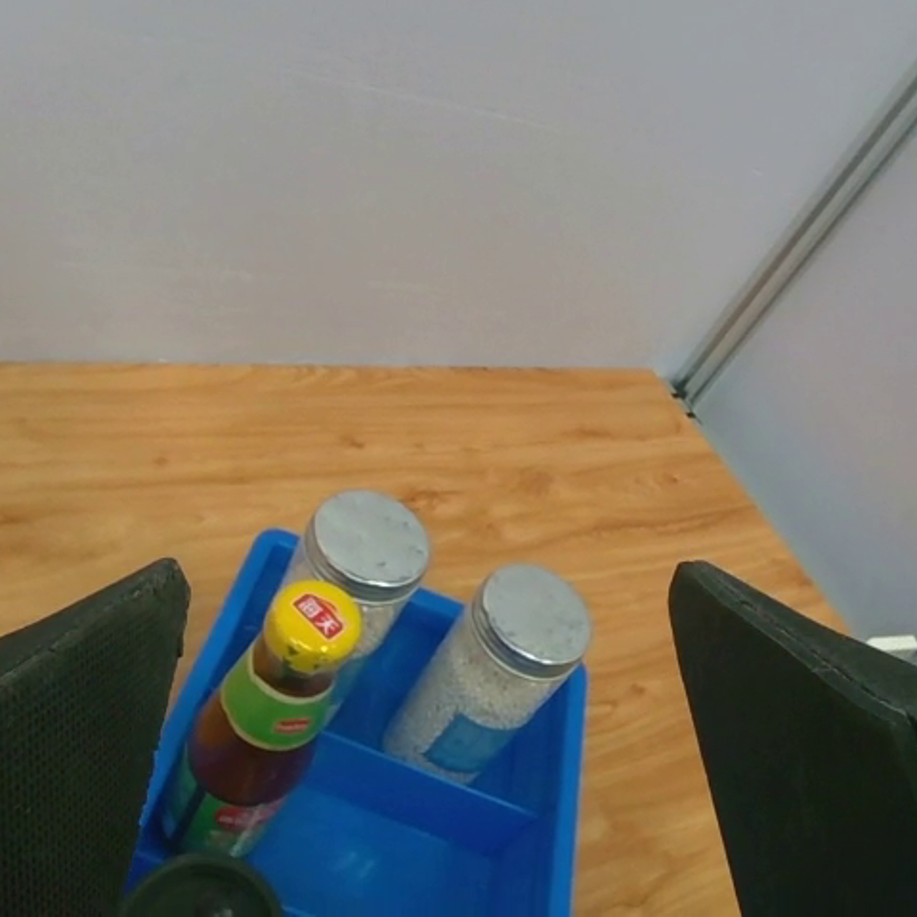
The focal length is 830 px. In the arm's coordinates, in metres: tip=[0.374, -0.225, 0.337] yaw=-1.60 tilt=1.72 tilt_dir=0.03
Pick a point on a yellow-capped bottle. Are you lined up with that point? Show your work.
Yellow-capped bottle: pixel (281, 707)
Spot straight below the gripper: below the image
Offset right in the image ≈ -0.001 m
Offset up in the image ≈ 0.068 m
Image right, in the arm's axes = (cos(yaw), sin(yaw)) = (cos(-1.60), sin(-1.60)) = (-0.029, -1.000)
Image up, in the arm's axes = (-sin(yaw), cos(yaw)) = (1.000, -0.029)
Move = offset right · image right + offset up · image up = -0.001 · (-0.029, -1.000) + 0.068 · (1.000, -0.029) = (0.068, -0.001) m
New position = tip + move = (0.374, -0.225) + (0.068, -0.001) = (0.442, -0.226) m
Length of the move = √(0.068² + (-0.001)²) = 0.068 m
Lined up (within 0.02 m)? 0.068 ≥ 0.02, so no
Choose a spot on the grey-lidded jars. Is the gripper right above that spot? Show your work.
Grey-lidded jars: pixel (511, 650)
Spot straight below the gripper: below the image
Offset right in the image ≈ 0.095 m
Offset up in the image ≈ 0.124 m
Image right, in the arm's axes = (cos(yaw), sin(yaw)) = (cos(-1.60), sin(-1.60)) = (-0.029, -1.000)
Image up, in the arm's axes = (-sin(yaw), cos(yaw)) = (1.000, -0.029)
Move = offset right · image right + offset up · image up = 0.095 · (-0.029, -1.000) + 0.124 · (1.000, -0.029) = (0.121, -0.099) m
New position = tip + move = (0.374, -0.225) + (0.121, -0.099) = (0.495, -0.324) m
Length of the move = √(0.121² + (-0.099)²) = 0.156 m
Lined up (within 0.02 m)? 0.156 ≥ 0.02, so no
